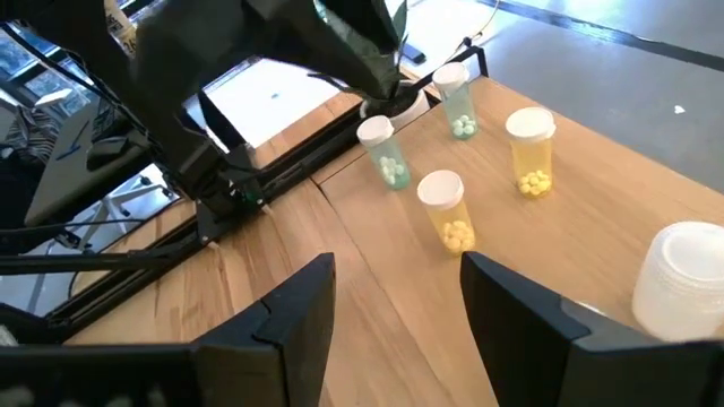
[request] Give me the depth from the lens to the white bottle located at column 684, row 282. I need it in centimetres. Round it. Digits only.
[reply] 14
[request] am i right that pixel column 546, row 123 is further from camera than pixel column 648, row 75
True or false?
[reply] false
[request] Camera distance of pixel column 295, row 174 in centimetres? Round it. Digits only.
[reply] 62
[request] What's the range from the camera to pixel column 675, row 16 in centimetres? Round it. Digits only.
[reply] 168
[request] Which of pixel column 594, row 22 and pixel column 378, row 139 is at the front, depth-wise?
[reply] pixel column 378, row 139
